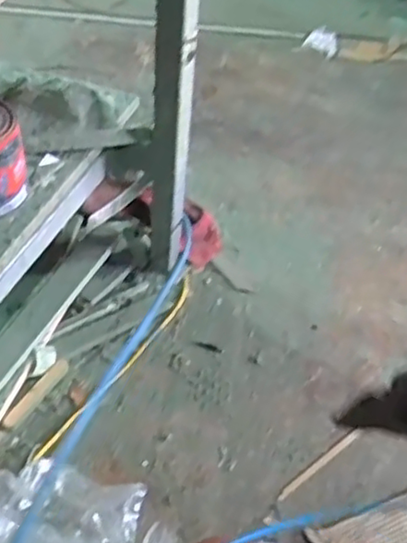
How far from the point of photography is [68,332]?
1.028m

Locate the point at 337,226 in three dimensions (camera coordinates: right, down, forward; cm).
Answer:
(25.4, -8.5, 128.2)

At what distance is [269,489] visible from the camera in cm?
90.8

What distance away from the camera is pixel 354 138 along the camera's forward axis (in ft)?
4.948

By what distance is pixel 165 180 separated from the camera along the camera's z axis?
99.9cm

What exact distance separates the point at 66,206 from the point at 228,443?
1.373 ft

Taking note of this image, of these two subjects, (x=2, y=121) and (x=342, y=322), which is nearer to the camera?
(x=2, y=121)

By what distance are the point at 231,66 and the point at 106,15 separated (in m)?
0.426

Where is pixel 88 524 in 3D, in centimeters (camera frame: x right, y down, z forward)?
(-15.3, 33.4, 81.8)

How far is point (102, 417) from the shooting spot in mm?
955

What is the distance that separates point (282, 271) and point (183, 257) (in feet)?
0.614

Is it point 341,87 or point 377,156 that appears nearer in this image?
point 377,156

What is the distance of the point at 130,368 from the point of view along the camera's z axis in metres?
1.009

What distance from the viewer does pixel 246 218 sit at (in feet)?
4.117

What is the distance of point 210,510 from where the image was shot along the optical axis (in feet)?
2.899

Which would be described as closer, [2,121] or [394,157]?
[2,121]

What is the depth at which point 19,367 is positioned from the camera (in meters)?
0.950

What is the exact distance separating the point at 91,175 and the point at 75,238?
273 mm

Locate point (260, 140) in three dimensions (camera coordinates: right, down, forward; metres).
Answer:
(0.122, -0.288, 1.452)

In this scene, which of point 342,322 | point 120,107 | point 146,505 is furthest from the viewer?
point 342,322

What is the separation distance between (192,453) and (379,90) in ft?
3.699

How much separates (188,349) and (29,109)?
1.487 feet

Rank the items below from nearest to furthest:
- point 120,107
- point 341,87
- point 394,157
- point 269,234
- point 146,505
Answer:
point 146,505 → point 120,107 → point 269,234 → point 394,157 → point 341,87
